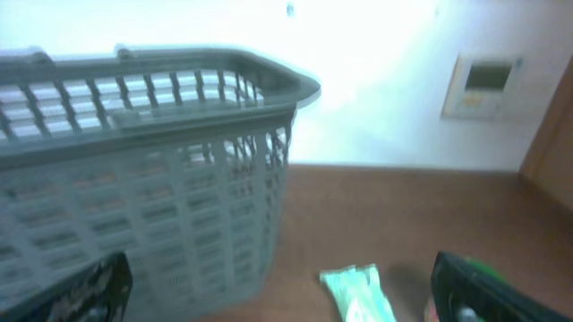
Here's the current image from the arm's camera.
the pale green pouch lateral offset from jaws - 8.6 cm to the right
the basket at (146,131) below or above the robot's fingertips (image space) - Above
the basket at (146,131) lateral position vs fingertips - 8.8 cm to the left
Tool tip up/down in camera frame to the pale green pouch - Down
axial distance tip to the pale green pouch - 19.6 cm
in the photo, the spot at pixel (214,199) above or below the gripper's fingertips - Above
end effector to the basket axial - 10.2 cm
